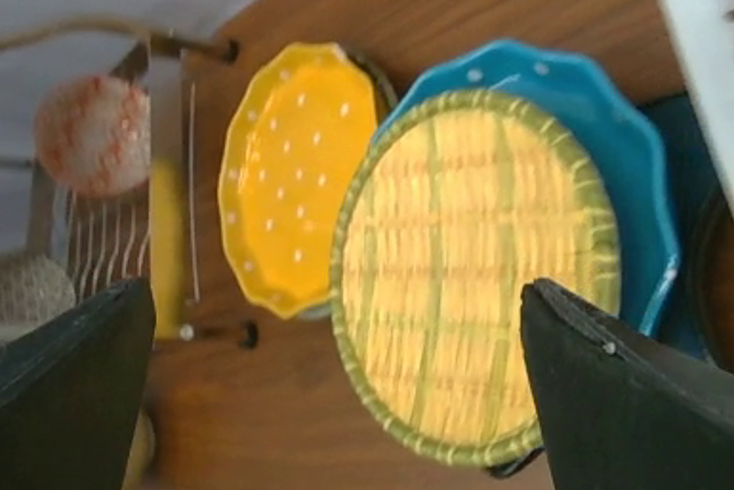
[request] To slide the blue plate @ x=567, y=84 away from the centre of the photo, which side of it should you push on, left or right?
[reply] Left.
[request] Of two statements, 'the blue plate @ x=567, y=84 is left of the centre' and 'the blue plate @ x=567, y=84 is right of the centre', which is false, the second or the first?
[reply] The first.
